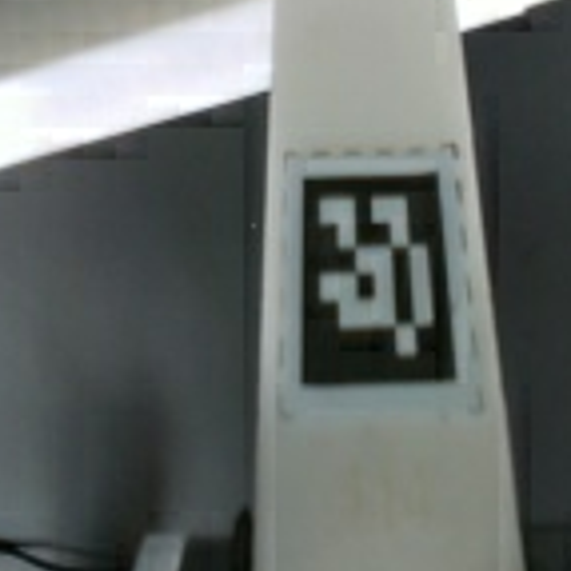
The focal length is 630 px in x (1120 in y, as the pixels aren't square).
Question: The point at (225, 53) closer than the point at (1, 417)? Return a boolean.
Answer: True

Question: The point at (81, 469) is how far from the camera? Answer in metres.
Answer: 0.391 metres, roughly.

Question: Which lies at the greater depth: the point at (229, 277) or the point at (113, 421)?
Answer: The point at (113, 421) is the farther one.

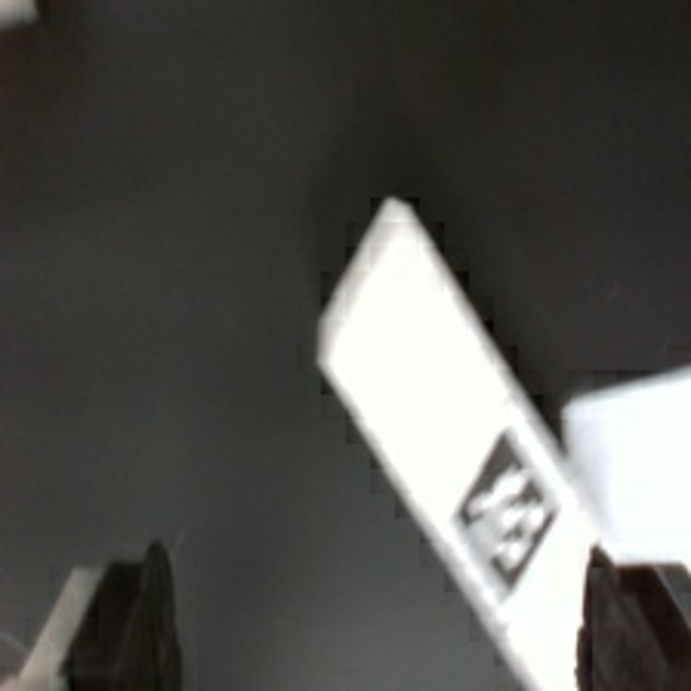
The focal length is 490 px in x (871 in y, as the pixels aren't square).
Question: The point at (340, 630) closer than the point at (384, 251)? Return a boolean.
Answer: False

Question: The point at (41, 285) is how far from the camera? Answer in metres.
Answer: 0.145 metres, roughly.

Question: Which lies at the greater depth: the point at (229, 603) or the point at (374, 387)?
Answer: The point at (229, 603) is the farther one.

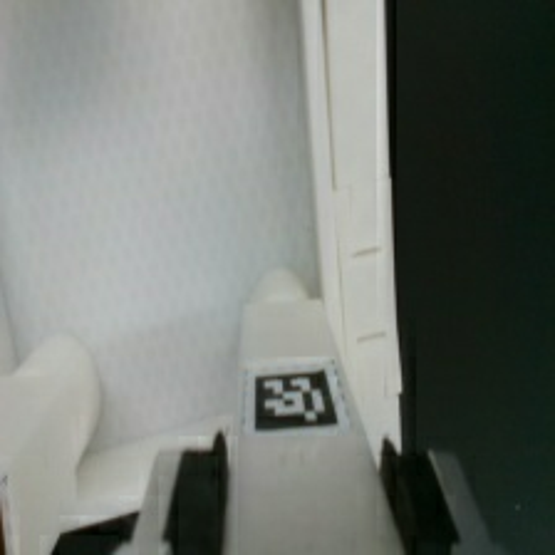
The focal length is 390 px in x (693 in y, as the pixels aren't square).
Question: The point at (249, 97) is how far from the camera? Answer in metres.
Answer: 0.170 metres, roughly.

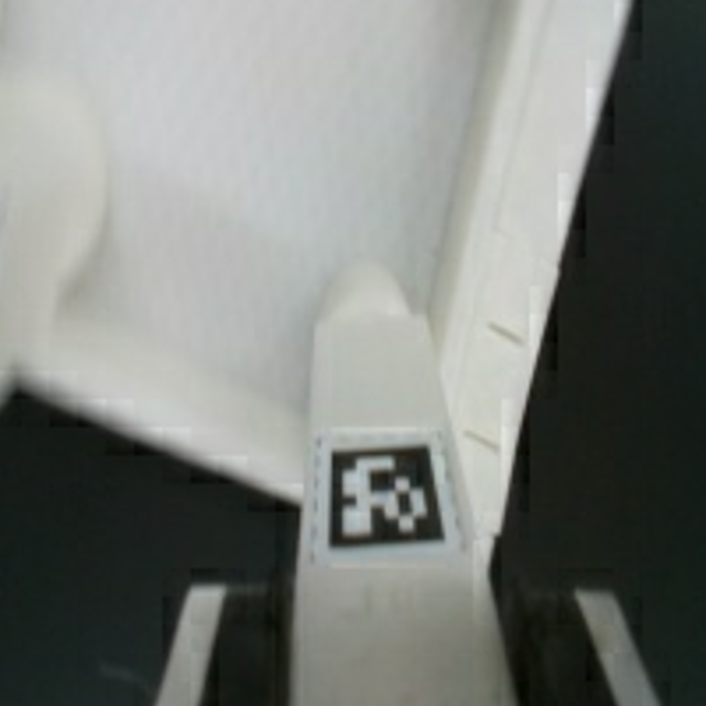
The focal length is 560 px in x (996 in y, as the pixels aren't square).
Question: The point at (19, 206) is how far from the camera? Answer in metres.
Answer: 0.123 metres, roughly.

